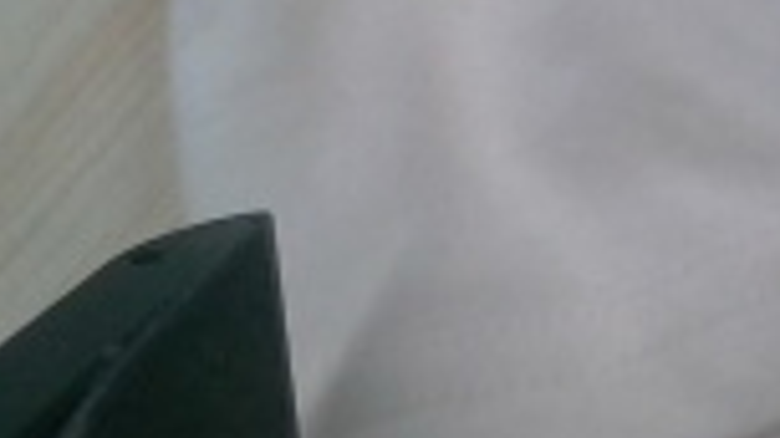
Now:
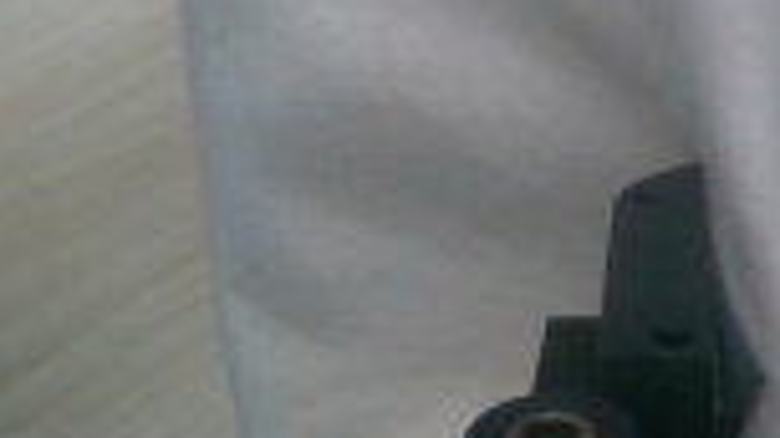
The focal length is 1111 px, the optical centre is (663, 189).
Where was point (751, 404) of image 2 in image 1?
moved
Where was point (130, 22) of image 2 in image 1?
out of view
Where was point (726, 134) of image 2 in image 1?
moved
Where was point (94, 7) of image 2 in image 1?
out of view
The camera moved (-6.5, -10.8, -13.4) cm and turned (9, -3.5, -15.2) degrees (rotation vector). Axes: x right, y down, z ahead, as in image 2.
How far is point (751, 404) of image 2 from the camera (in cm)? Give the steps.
Match in image 1: it moved, so can't triangulate
Estimated depth: about 8.9 cm
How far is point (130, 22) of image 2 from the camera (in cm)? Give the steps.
Match in image 1: out of view, so can't triangulate
Estimated depth: about 34.8 cm
